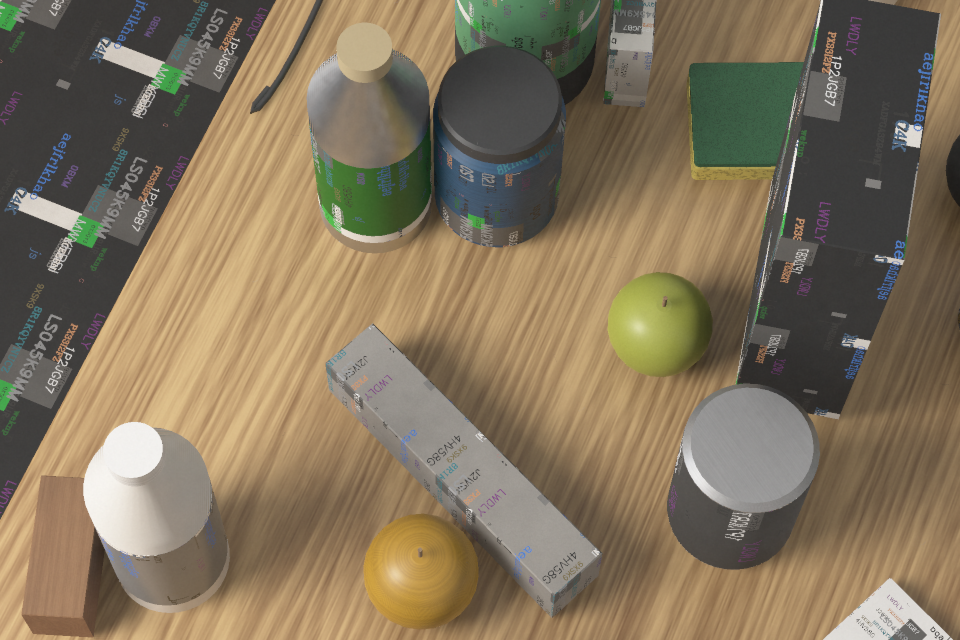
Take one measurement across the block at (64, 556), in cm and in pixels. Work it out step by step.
Actual size: about 4.2 cm
Opposite edges: (30, 552), (102, 561)
Size in the image = sqrt((102 - 30)^2 + (561 - 552)^2) = 73 px
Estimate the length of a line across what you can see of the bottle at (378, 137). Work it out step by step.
Actual size: about 6.7 cm
Opposite edges: (311, 139), (430, 136)
Size in the image = sqrt((430 - 311)^2 + (139 - 136)^2) = 119 px
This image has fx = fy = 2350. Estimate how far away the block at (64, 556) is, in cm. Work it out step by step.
Depth = focal length * actual size / size in the image = 2350 * 4.2 / 73 = 135.2 cm
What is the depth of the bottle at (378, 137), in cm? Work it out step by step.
Depth = focal length * actual size / size in the image = 2350 * 6.7 / 119 = 132.3 cm
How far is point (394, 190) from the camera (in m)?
1.352
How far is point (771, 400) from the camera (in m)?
1.269
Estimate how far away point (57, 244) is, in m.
2.326
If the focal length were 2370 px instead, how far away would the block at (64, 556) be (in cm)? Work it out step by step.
Depth = focal length * actual size / size in the image = 2370 * 4.2 / 73 = 136.4 cm
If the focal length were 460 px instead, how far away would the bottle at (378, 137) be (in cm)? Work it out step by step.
Depth = focal length * actual size / size in the image = 460 * 6.7 / 119 = 25.9 cm
